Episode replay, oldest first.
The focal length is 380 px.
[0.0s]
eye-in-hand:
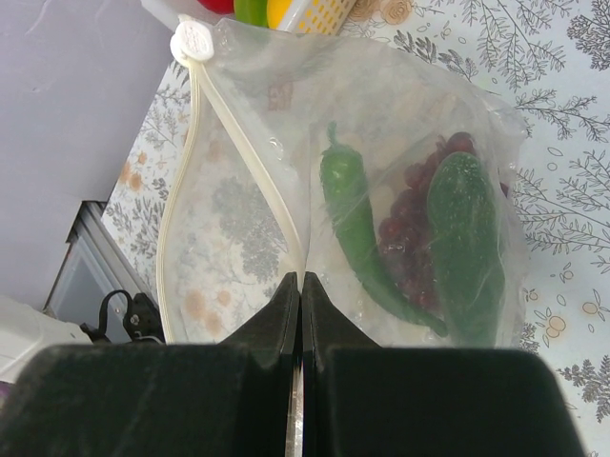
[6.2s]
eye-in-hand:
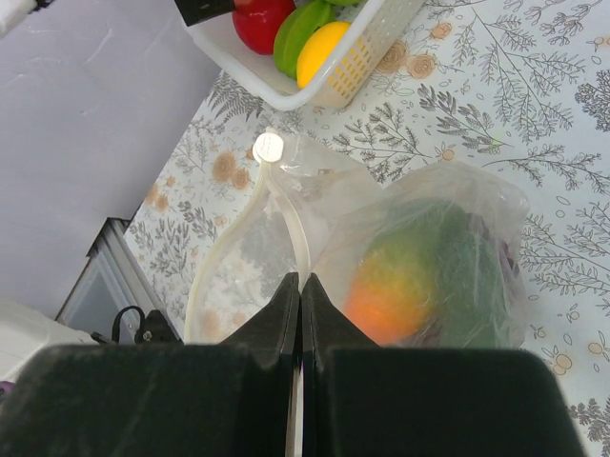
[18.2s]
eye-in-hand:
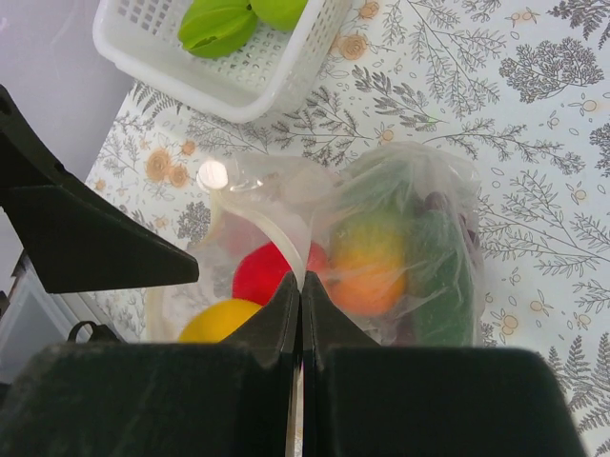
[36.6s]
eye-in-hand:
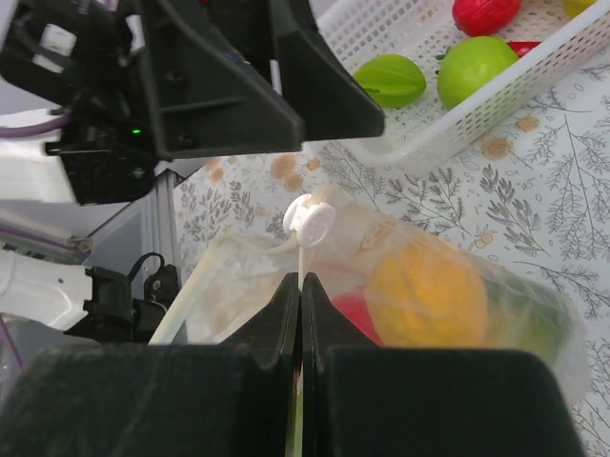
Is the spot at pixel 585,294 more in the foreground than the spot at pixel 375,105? no
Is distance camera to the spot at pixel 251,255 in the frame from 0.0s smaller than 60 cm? yes
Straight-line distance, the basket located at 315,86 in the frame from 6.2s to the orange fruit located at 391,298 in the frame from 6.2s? about 19.9 cm
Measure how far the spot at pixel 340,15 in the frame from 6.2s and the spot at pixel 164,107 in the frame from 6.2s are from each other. about 31.0 cm
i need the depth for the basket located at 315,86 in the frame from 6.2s about 33.3 cm
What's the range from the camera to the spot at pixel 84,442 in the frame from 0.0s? about 2.9 cm
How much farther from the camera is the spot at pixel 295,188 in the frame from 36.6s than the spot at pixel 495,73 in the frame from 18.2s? 20.5 cm
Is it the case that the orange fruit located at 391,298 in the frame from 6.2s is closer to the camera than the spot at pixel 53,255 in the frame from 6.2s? yes
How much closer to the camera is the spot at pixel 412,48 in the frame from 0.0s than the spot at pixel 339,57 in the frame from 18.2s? 5.2 cm
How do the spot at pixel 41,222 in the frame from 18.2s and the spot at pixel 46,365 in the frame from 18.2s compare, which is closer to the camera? the spot at pixel 46,365 in the frame from 18.2s
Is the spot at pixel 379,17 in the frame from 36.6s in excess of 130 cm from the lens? no
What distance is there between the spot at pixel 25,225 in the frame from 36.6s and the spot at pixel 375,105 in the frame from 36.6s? about 79.6 cm
